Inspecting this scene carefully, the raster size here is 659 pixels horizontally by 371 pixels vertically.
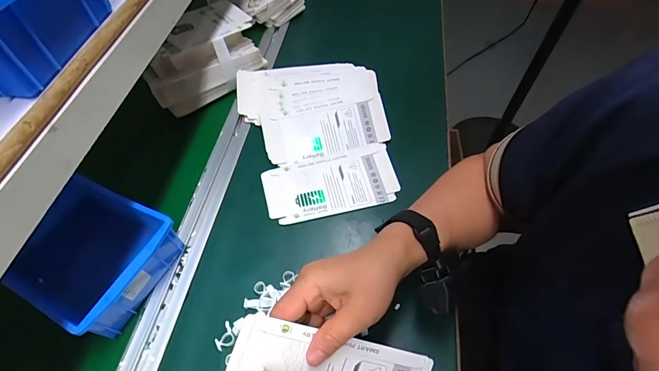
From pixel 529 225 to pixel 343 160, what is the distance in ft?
0.850

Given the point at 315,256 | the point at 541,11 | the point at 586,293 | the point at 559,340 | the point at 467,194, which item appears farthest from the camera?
the point at 541,11

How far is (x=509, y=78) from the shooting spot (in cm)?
130.8

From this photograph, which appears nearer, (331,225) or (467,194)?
(467,194)

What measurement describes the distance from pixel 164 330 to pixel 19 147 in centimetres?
23.3

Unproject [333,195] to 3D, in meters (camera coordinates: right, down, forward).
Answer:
(0.005, 0.013, 0.463)

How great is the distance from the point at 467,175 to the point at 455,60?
81.1cm

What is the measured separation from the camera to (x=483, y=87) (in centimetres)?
127.7

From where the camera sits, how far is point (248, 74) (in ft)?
1.844

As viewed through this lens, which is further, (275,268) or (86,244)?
(86,244)

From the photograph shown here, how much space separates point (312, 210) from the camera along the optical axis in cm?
45.1

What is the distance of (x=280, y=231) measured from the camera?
43.7 centimetres

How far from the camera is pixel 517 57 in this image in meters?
1.215

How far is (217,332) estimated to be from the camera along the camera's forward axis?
371 mm

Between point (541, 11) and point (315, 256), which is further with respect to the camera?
point (541, 11)

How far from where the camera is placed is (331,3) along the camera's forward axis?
2.908 feet

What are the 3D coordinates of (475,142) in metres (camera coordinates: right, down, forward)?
(0.507, -0.151, 1.236)

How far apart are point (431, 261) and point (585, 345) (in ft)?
0.422

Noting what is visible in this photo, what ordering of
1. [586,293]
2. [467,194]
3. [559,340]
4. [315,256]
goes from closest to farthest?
[586,293] → [559,340] → [467,194] → [315,256]

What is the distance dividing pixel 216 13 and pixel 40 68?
14.26 inches

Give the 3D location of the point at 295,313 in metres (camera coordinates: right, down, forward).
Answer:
(-0.027, 0.102, 0.283)

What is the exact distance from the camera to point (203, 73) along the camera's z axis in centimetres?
53.4

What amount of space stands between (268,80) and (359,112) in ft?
0.494
